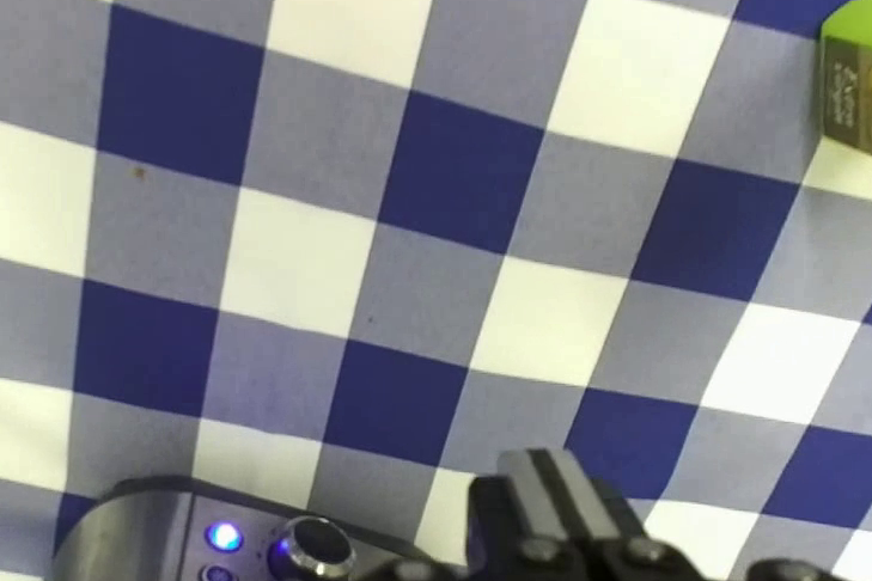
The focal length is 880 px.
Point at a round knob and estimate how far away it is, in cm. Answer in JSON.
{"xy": [311, 557], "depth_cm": 27.6}
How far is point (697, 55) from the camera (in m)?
0.27
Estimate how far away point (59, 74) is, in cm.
26.2
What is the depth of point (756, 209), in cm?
29.4
